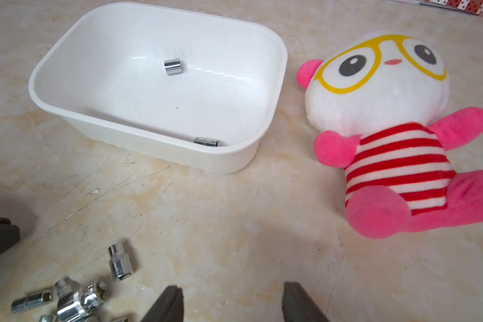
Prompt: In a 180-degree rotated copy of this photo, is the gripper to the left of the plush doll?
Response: No

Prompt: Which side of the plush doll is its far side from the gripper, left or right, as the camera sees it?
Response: Right

